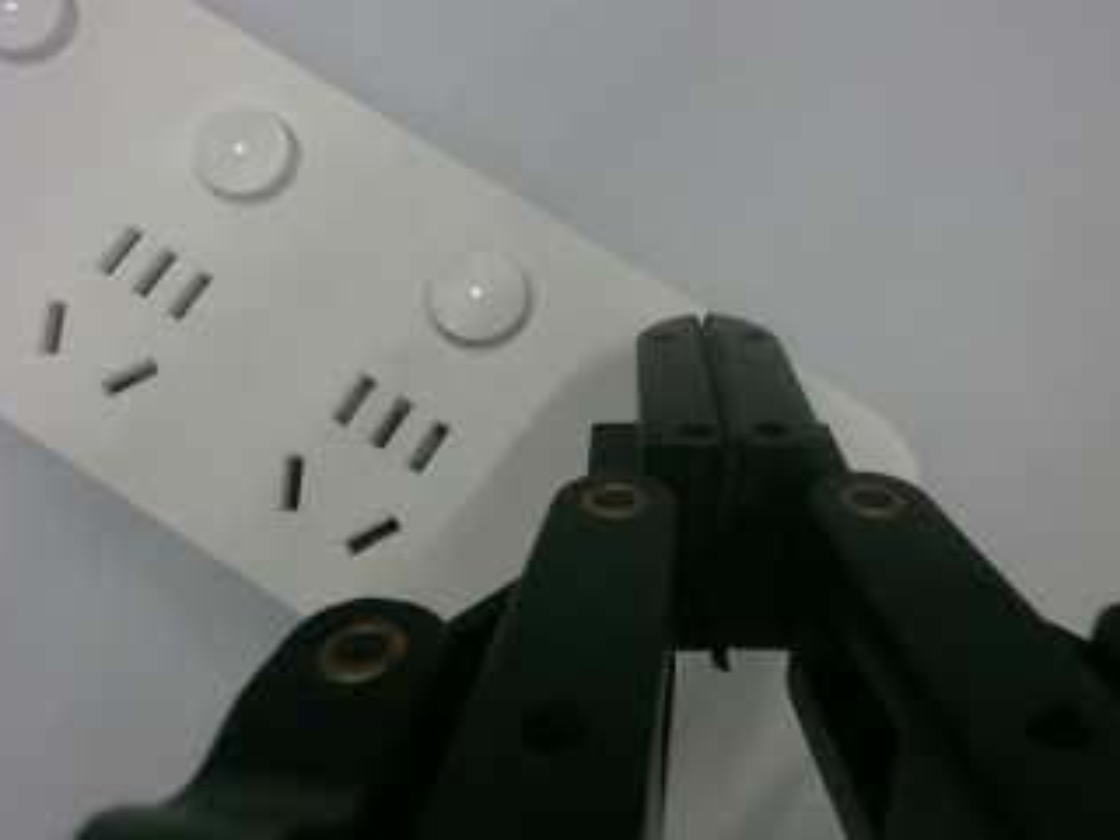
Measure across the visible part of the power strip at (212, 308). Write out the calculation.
Actual size ≈ 6.8 cm
Opposite edges: (107, 484), (341, 94)
Apparent size = √((341 - 107)² + (484 - 94)²) = 455 px
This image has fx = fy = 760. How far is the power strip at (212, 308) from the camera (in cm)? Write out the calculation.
Depth = focal length × actual size / apparent size = 760 × 6.8 / 455 = 11.4 cm
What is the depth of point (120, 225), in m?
0.113
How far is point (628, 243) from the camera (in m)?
0.148
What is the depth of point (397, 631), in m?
0.062
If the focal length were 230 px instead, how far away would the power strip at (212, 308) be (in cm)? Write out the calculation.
Depth = focal length × actual size / apparent size = 230 × 6.8 / 455 = 3.4 cm
